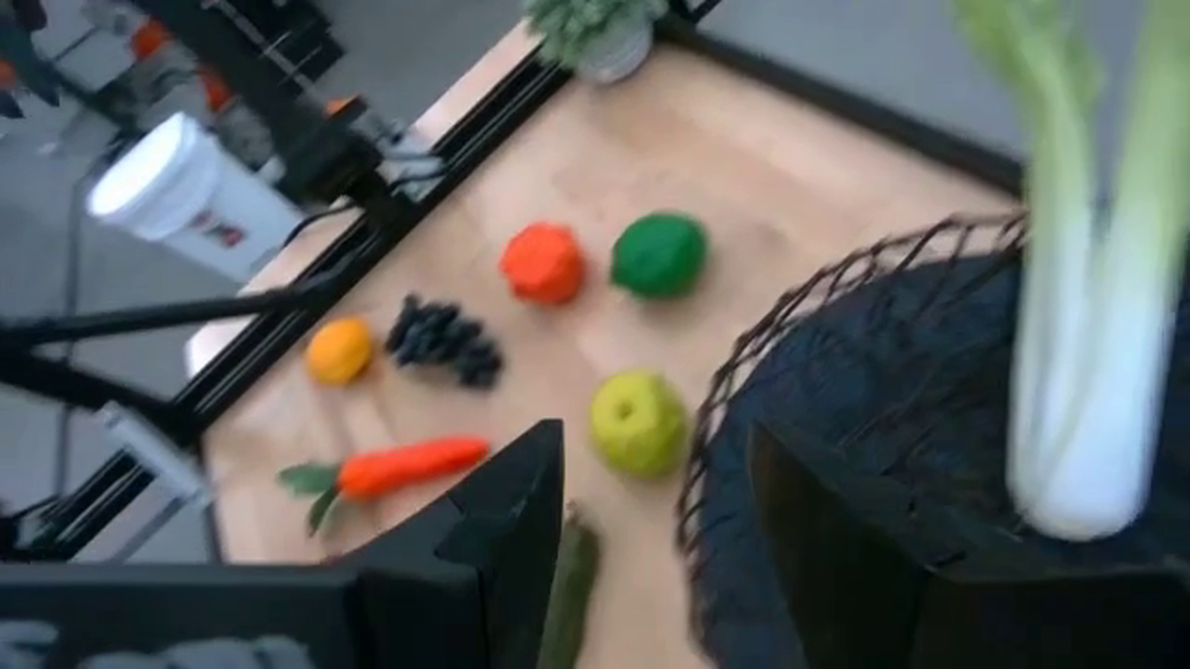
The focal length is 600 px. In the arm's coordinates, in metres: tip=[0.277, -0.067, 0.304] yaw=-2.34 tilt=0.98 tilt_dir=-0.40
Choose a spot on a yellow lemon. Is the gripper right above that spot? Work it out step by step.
Yellow lemon: pixel (638, 415)
Spot straight below the gripper: (865, 610)
Gap right in the picture ~ -0.112 m
Gap up in the picture ~ 0.120 m
Picture right, in the arm's axes = (cos(yaw), sin(yaw)) = (cos(-2.34), sin(-2.34)) = (-0.696, -0.718)
Picture up, in the arm's axes = (-sin(yaw), cos(yaw)) = (0.718, -0.696)
Move = gap right * picture right + gap up * picture up = -0.112 * (-0.696, -0.718) + 0.120 * (0.718, -0.696) = (0.164, -0.003) m
New position = tip + move = (0.277, -0.067) + (0.164, -0.003) = (0.441, -0.070) m
Length of the move = sqrt(0.164**2 + (-0.003)**2) = 0.164 m
Lined up (within 0.02 m)? 0.164 >= 0.02, so no
